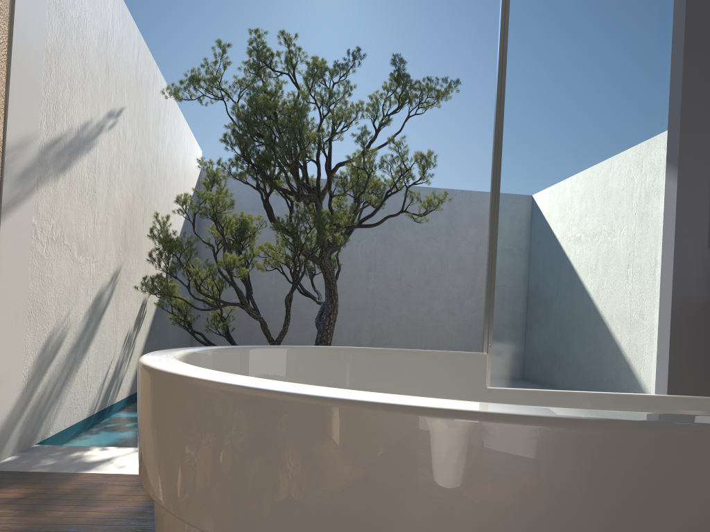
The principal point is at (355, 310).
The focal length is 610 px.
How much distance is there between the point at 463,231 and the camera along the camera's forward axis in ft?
29.6

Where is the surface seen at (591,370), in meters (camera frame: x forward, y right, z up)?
(3.07, 1.19, -0.30)

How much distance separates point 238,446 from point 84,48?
13.0 ft

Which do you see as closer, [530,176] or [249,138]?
[530,176]

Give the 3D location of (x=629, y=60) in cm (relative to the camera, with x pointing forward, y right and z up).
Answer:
(311, 139, 127)

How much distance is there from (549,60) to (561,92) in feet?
0.56

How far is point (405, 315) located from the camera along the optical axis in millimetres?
8922

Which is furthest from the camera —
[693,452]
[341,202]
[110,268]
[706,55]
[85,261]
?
[341,202]

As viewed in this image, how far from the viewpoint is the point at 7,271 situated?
287 cm

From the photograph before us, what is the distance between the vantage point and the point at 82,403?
405 cm

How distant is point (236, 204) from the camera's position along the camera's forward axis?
867cm

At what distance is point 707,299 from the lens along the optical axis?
302 cm

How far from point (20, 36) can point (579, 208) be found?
2.80 metres

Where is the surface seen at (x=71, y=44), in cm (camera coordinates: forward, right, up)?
(350, -162, 152)

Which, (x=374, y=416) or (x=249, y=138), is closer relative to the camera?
(x=374, y=416)

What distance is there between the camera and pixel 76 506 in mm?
2322

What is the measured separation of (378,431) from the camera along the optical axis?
1.45 feet

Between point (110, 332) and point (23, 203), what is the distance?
5.82ft

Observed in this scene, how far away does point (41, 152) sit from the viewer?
3.19m

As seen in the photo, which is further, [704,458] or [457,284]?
[457,284]

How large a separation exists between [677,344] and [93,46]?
12.6 feet

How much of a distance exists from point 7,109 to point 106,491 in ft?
5.79

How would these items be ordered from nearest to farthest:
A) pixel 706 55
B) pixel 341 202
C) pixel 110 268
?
pixel 706 55
pixel 110 268
pixel 341 202
